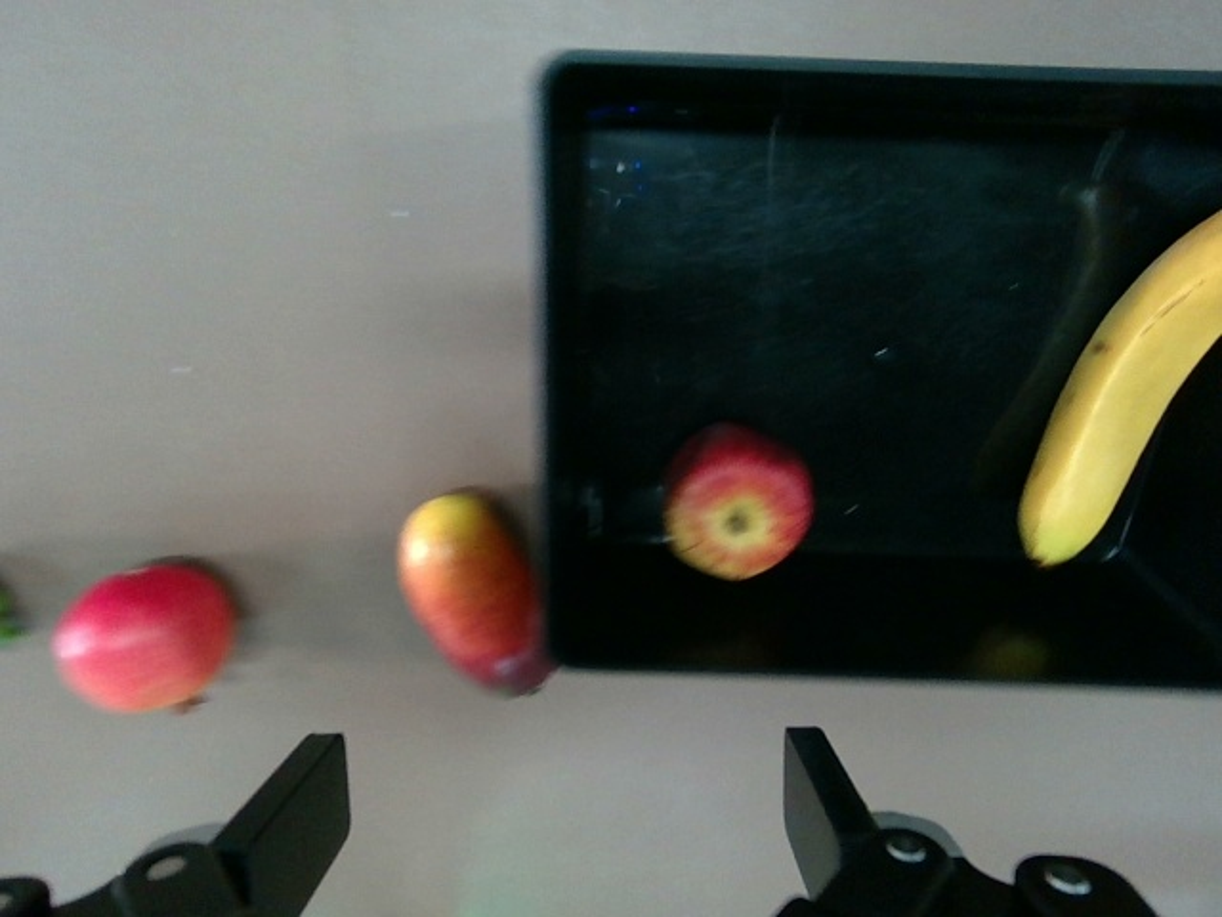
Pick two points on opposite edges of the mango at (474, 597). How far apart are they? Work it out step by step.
Real span ≈ 11.0 cm
Opposite edges: (441, 497), (505, 690)
Span in pixels = sqrt((505 - 441)^2 + (690 - 497)^2) = 203 px
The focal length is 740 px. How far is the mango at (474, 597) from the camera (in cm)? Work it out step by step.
Distance from the camera = focal length * real span / span in pixels = 740 * 11.0 / 203 = 40.1 cm
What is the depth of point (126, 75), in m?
0.326
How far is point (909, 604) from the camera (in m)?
0.372
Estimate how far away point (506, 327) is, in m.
0.369
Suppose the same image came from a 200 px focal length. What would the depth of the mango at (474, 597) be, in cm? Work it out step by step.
Distance from the camera = focal length * real span / span in pixels = 200 * 11.0 / 203 = 10.8 cm
